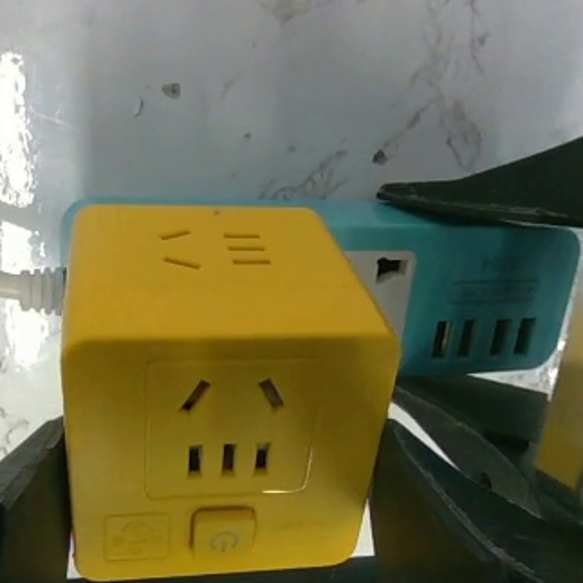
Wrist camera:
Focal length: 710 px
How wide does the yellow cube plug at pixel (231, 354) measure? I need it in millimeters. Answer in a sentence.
Side to side, the width of the yellow cube plug at pixel (231, 354) is about 56 mm.
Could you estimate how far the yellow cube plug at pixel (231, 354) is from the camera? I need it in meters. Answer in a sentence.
In this image, the depth of the yellow cube plug at pixel (231, 354) is roughly 0.117 m.
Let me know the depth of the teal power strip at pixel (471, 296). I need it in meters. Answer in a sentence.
The z-distance from the camera to the teal power strip at pixel (471, 296) is 0.215 m.
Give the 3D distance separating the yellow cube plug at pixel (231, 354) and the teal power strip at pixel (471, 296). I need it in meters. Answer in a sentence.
A string stretched from the yellow cube plug at pixel (231, 354) to the teal power strip at pixel (471, 296) would measure 0.124 m.
